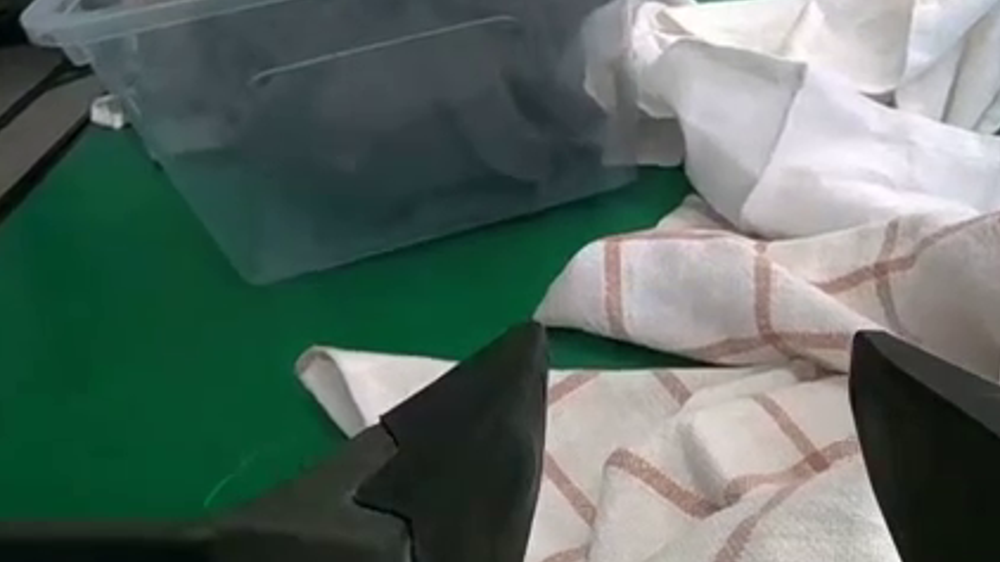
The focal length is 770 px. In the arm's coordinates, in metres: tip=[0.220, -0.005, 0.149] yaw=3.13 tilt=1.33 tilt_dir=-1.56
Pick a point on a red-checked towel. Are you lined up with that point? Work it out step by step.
Red-checked towel: at (813, 366)
Going straight down, the gripper lands: below the picture
Gap right in the picture ≈ 0.049 m
Gap up in the picture ≈ 0.126 m
Picture right, in the arm's axes = (cos(yaw), sin(yaw)) = (cos(3.13), sin(3.13)) = (-1.000, 0.012)
Picture up, in the arm's axes = (-sin(yaw), cos(yaw)) = (-0.012, -1.000)
Move = gap right × picture right + gap up × picture up = 0.049 × (-1.000, 0.012) + 0.126 × (-0.012, -1.000) = (-0.051, -0.125) m
Goal = tip + move = (0.220, -0.005) + (-0.051, -0.125) = (0.169, -0.130) m
Distance to move = √((-0.051)² + (-0.125)²) = 0.135 m
Lined up (within 0.02 m)? 0.135 ≥ 0.02, so no
